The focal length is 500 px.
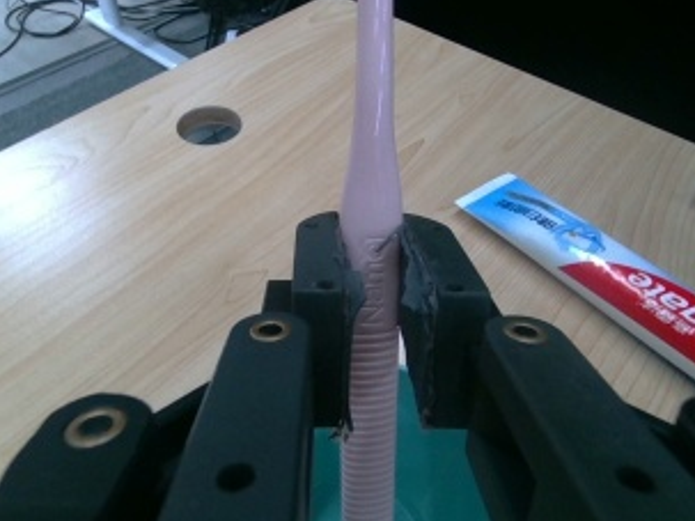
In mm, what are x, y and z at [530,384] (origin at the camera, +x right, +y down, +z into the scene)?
(24, 16, 65)

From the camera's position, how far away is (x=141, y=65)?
57.93 inches

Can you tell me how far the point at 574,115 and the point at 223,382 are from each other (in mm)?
438

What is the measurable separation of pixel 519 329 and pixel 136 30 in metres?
1.783

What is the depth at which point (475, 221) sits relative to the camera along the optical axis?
1.102 feet

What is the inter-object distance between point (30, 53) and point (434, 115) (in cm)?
154.9

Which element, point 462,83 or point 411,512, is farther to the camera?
point 462,83

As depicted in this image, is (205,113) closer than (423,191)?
No

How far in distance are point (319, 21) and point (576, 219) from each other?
33.0cm

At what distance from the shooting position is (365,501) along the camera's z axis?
110 millimetres

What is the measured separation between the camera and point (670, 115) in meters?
0.585

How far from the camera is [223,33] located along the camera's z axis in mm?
1558

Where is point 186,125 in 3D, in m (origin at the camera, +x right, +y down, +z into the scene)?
(-0.125, -0.105, 0.385)

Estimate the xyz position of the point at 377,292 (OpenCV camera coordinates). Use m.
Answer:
(0.006, 0.006, 0.099)

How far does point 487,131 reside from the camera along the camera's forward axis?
0.400 m

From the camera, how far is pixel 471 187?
35.8 cm

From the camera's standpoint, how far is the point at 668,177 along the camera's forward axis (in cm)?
38.1

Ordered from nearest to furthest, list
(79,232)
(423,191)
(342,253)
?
(342,253) → (79,232) → (423,191)

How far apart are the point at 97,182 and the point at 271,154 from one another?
0.397ft

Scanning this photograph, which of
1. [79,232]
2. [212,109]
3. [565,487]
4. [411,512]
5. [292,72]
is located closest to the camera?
[565,487]

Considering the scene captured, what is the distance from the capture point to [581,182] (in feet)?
1.216

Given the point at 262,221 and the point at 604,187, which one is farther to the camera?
the point at 604,187

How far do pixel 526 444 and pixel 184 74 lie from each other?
43.6 centimetres
